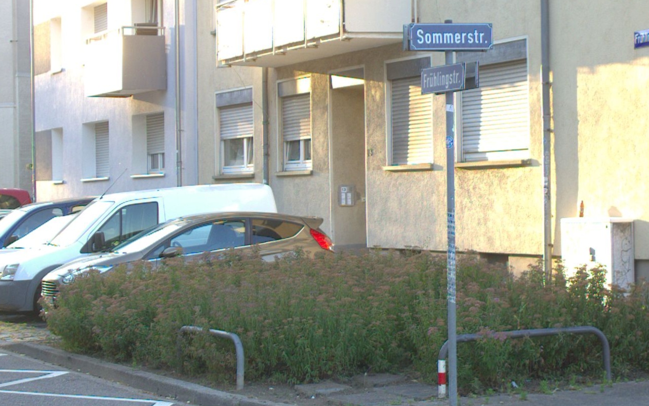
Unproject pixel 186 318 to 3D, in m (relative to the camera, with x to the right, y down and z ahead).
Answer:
(-1.30, 1.07, 16.27)

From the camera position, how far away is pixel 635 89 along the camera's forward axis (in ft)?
68.4

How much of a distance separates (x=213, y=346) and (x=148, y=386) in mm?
754

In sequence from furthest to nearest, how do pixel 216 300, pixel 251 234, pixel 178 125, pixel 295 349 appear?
pixel 178 125 → pixel 251 234 → pixel 216 300 → pixel 295 349

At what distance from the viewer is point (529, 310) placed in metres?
15.3

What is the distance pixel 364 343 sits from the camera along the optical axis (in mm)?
15119

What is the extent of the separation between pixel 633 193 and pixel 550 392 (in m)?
7.47

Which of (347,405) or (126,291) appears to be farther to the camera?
(126,291)

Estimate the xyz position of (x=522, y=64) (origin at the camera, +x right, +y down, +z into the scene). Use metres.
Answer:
(2.68, -1.85, 23.49)

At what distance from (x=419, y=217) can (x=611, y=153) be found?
5274 mm

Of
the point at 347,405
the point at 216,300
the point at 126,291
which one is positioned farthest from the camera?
the point at 126,291

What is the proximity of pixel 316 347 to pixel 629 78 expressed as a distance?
7677 mm

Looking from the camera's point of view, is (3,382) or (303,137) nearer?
(3,382)

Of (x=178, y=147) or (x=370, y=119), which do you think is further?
(x=178, y=147)

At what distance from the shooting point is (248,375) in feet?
49.2

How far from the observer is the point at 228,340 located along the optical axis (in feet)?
49.8

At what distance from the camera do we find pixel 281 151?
31081 mm

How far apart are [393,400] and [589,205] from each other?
8.74 metres

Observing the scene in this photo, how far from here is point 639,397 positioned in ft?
44.1

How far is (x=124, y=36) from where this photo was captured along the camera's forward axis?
125 ft

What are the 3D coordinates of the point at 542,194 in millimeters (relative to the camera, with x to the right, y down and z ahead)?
(2851, -115, 22768)

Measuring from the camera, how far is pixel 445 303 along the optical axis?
15073 mm

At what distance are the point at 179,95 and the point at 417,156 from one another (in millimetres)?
10643
